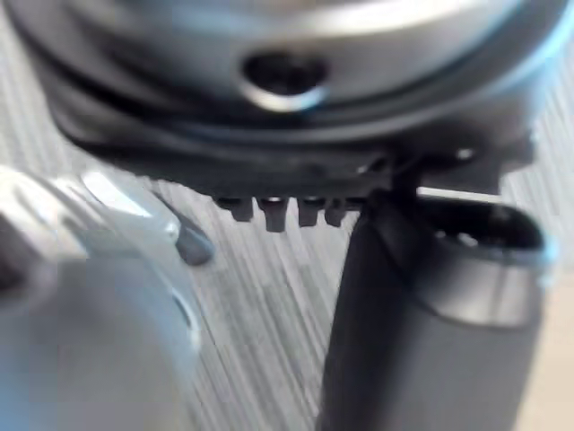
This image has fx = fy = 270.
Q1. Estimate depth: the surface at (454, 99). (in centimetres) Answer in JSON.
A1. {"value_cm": 5}

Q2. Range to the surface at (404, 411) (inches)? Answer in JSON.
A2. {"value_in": 2}

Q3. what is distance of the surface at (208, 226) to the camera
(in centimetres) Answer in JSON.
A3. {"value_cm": 55}

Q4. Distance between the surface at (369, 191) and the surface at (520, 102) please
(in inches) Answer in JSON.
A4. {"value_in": 3}

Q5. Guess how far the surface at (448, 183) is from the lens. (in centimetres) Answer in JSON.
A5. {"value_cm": 6}

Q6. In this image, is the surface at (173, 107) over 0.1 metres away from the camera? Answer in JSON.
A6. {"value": false}

